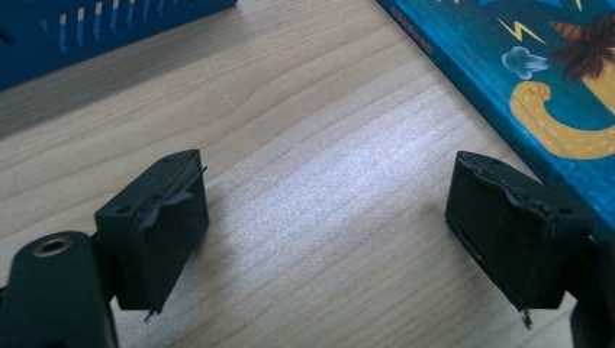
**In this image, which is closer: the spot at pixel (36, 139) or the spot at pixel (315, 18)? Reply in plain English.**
Going with the spot at pixel (36, 139).

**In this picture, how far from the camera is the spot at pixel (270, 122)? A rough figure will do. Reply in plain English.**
5 in or so.

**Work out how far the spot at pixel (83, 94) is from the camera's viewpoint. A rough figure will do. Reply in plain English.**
Roughly 5 in from the viewpoint.

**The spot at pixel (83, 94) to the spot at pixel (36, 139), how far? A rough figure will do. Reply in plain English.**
About 1 in.

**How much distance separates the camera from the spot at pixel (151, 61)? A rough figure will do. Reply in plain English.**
It's 5 in away.

